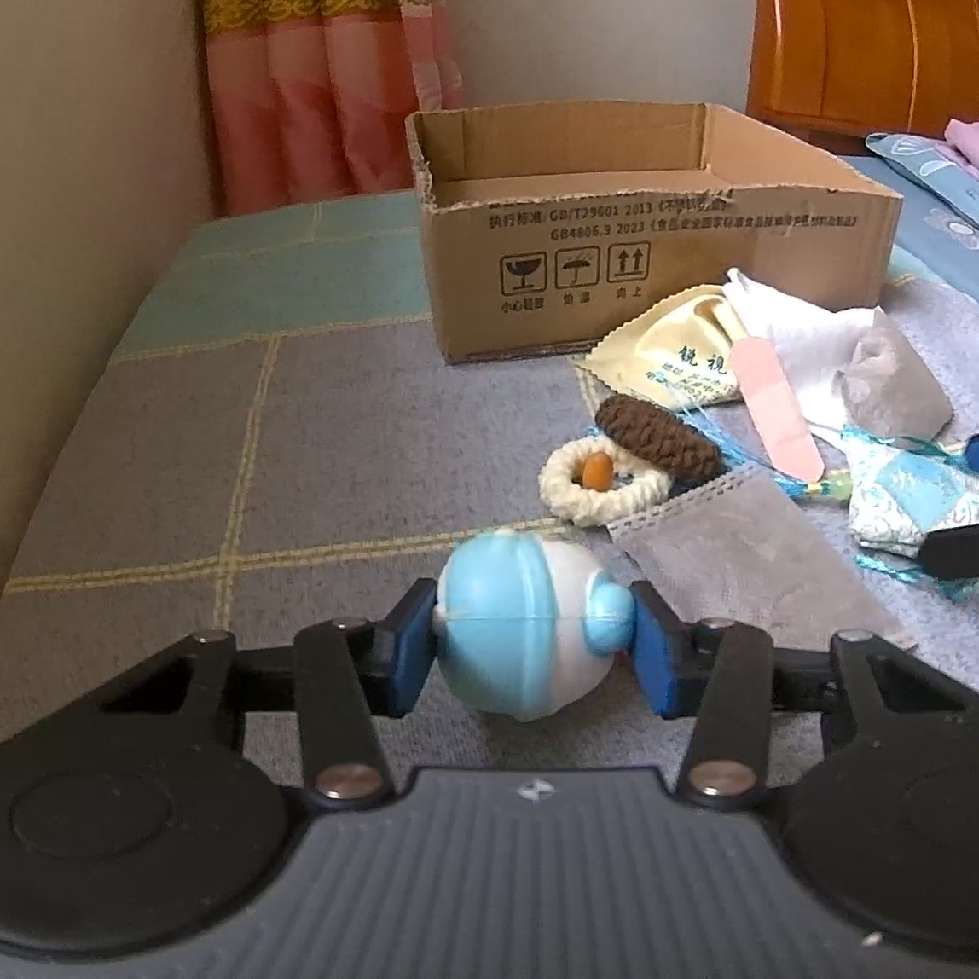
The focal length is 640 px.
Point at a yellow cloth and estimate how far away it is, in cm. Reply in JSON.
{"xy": [680, 362], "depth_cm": 27.8}
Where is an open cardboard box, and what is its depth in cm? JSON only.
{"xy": [654, 229], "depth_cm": 26.5}
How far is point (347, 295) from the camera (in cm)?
34.3
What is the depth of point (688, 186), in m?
0.458
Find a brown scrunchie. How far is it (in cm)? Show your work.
Location: (658, 438)
Endpoints: (601, 402), (716, 474)
Span in pixels = √((716 − 601)² + (474 − 402)²) = 136 px
True span ≈ 4.7 cm
Depth = focal length × true span / span in pixels = 640 × 4.7 / 136 = 22.1 cm
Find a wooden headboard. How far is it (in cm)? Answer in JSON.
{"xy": [927, 42], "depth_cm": 94.7}
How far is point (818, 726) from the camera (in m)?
0.155
